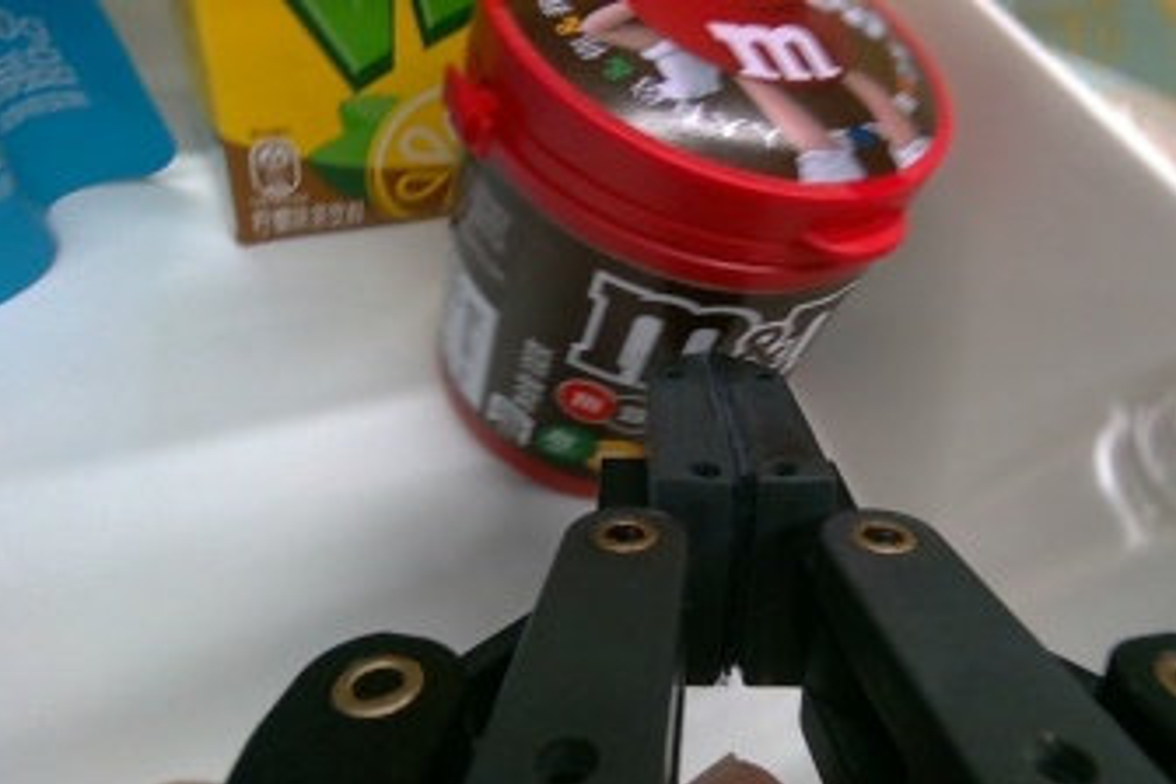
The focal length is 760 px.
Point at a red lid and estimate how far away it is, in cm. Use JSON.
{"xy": [736, 169], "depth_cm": 8.6}
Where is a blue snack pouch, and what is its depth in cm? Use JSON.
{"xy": [36, 113], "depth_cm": 12.8}
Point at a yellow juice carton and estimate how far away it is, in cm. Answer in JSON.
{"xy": [320, 68], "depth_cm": 12.5}
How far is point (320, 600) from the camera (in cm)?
11.5
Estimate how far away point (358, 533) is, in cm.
12.3
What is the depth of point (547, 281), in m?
0.10
